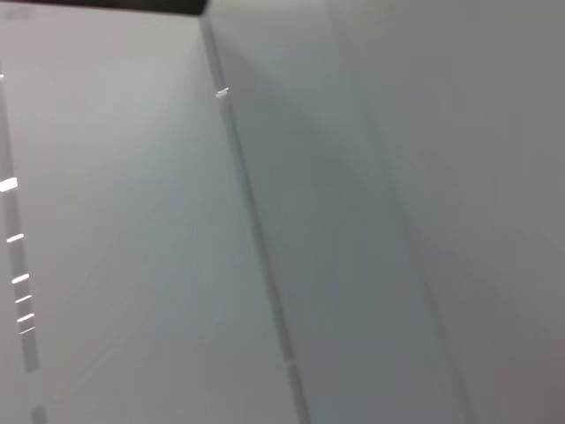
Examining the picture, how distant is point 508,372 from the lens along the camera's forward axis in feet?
1.708

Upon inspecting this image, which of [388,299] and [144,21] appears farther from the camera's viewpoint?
[144,21]

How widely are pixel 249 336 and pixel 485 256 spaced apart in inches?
19.66

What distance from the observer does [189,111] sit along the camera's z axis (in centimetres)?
98.3

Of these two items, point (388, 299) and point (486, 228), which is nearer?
point (486, 228)

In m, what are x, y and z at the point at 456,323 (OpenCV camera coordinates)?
(0.179, 0.117, 0.572)

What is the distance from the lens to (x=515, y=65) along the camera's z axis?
473 millimetres

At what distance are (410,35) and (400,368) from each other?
396mm

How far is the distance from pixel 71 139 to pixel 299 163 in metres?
0.382

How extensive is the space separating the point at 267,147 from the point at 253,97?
9.8cm

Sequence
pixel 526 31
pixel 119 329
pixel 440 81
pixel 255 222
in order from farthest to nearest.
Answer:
pixel 255 222 > pixel 119 329 > pixel 440 81 > pixel 526 31

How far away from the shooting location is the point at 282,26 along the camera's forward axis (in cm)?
83.0

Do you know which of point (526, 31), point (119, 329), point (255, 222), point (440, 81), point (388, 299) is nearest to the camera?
point (526, 31)

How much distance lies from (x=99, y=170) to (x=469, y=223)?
611mm

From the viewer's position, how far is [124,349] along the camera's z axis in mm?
838

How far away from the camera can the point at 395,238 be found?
643 mm

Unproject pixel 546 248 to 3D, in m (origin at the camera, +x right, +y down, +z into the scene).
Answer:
(0.223, 0.031, 0.468)

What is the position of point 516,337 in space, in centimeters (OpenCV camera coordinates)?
(21.4, 11.7, 50.7)

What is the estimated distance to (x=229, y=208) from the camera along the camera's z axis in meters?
0.966

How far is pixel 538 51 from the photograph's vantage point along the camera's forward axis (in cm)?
45.2

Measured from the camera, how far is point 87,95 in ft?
3.005

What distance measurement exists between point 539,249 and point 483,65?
17.6 centimetres

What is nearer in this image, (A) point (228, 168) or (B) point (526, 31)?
(B) point (526, 31)
